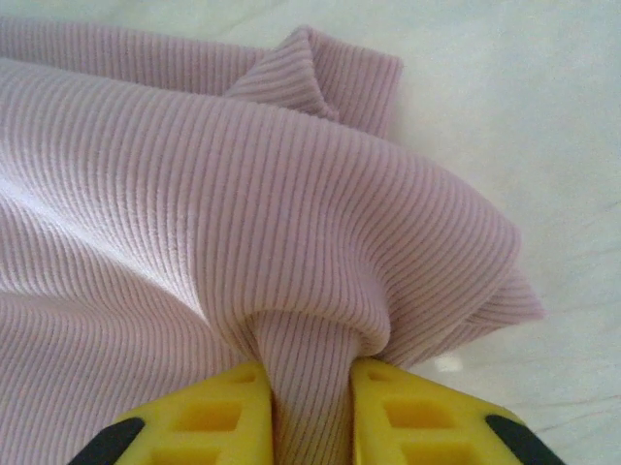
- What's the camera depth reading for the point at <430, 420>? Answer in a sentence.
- It's roughly 7.0 centimeters from the lens.
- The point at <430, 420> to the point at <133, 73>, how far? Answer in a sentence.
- It's about 9.8 centimeters.
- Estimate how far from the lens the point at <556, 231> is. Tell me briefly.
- Depth: 9.0 centimeters.
